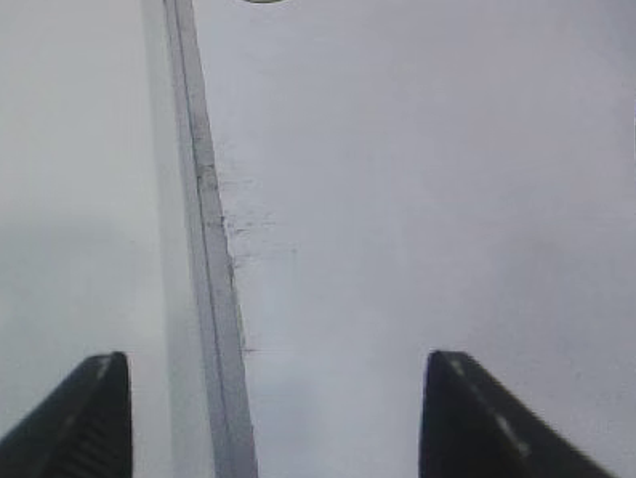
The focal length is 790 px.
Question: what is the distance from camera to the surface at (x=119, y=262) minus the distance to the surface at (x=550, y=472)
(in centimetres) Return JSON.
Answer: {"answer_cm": 29.8}

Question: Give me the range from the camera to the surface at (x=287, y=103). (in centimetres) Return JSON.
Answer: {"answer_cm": 45.5}

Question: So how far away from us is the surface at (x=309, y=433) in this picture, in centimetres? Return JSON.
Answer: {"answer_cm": 33.1}

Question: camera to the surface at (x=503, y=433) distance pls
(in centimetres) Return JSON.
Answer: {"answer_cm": 9.4}

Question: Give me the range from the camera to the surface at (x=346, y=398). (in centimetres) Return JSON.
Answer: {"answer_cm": 34.2}

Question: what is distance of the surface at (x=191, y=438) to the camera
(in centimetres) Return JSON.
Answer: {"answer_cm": 33.0}

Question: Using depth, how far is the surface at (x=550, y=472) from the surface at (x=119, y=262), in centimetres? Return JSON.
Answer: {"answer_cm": 32.3}

